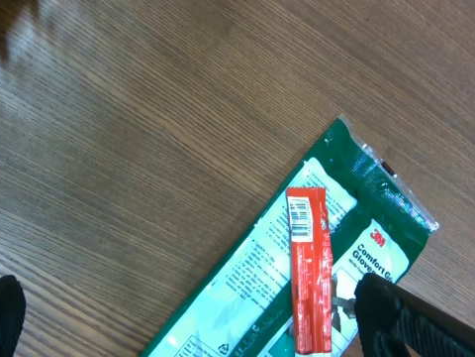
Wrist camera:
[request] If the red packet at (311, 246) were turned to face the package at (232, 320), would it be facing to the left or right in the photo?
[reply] Left.
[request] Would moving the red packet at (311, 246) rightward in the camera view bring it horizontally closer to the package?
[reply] No.
